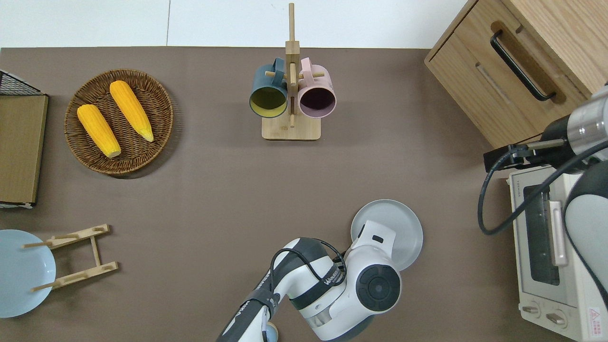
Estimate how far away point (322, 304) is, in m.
0.52
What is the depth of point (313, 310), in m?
0.53
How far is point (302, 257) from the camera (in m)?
0.53
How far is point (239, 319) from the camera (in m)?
0.45
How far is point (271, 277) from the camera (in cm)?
50.7
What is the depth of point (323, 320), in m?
0.52
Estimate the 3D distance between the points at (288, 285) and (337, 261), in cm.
27.1
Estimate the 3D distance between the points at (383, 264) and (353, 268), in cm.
4.9
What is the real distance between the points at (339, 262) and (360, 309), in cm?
25.9
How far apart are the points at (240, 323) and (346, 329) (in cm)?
17.8
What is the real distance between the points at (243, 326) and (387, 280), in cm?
21.7
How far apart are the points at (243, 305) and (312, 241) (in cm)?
15.2
